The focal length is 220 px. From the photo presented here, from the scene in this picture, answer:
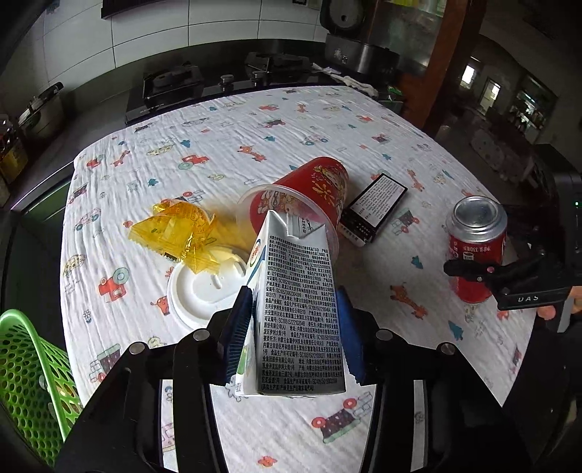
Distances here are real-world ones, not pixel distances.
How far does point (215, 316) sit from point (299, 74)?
90.1 cm

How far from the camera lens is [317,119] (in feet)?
1.35

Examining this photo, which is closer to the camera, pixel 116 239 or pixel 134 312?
pixel 134 312

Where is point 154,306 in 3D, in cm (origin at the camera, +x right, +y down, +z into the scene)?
(-13.0, 6.7, 17.3)

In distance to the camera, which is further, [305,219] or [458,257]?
[458,257]

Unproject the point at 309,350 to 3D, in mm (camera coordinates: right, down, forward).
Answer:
(7, 52, 92)

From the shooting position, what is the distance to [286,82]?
66.9 centimetres

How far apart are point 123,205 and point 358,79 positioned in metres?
0.89

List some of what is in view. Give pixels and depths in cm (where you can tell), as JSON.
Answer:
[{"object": "green basket", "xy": [22, 360]}, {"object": "milk carton", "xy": [297, 309], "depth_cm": 10.3}]

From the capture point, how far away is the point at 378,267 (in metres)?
0.23

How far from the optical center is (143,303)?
17.2 centimetres

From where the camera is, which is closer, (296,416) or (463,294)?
(296,416)

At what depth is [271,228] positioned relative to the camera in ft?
0.42

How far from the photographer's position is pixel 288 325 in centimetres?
9.7

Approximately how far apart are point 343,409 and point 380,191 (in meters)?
0.25

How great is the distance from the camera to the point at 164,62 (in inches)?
23.72

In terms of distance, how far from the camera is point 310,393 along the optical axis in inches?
3.07

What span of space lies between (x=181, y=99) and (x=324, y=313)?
74.0 cm
